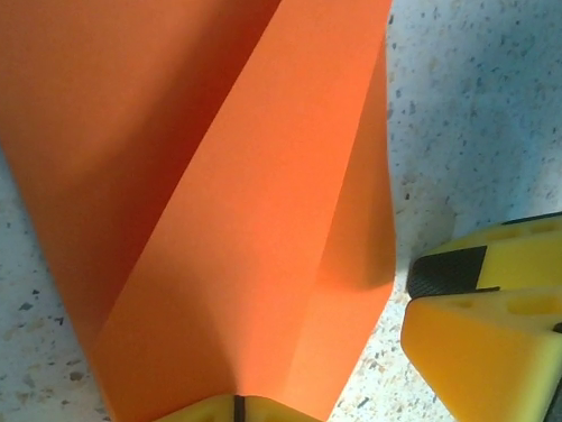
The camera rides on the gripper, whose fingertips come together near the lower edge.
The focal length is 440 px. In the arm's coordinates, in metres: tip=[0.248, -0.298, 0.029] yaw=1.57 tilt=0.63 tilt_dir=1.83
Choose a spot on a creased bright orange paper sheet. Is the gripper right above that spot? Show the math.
Creased bright orange paper sheet: at (191, 134)
Spot straight below the gripper: (197, 376)
Error right in the picture ≈ -0.003 m
Error up in the picture ≈ 0.058 m
Picture right, in the arm's axes = (cos(yaw), sin(yaw)) = (cos(1.57), sin(1.57)) = (0.001, 1.000)
Picture up, in the arm's axes = (-sin(yaw), cos(yaw)) = (-1.000, 0.001)
Move = error right · picture right + error up · picture up = -0.003 · (0.001, 1.000) + 0.058 · (-1.000, 0.001) = (-0.058, -0.003) m
New position = tip + move = (0.248, -0.298) + (-0.058, -0.003) = (0.190, -0.301) m
Distance to move = √((-0.058)² + (-0.003)²) = 0.058 m
Lined up (within 0.02 m)? 0.058 ≥ 0.02, so no
